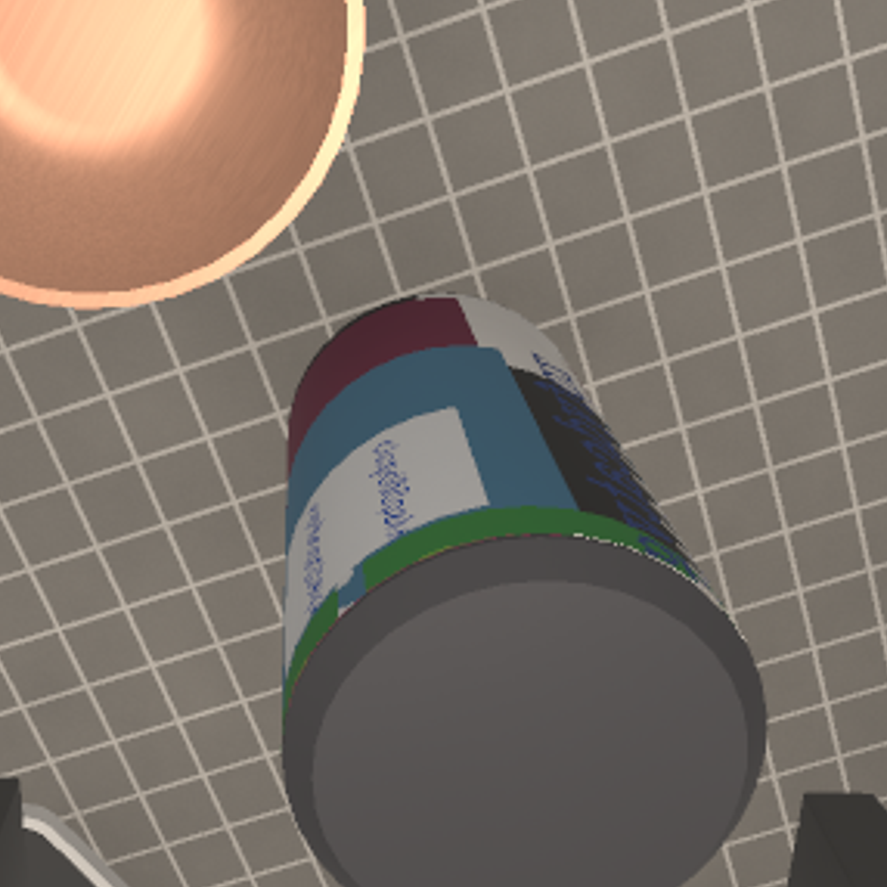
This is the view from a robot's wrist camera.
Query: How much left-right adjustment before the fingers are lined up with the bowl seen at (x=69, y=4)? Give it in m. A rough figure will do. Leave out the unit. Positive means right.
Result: -0.06
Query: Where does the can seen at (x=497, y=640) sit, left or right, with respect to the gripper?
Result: right
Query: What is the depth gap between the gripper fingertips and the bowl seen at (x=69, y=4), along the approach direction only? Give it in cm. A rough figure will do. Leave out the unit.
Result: 15
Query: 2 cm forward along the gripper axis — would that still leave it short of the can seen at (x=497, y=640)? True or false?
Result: true
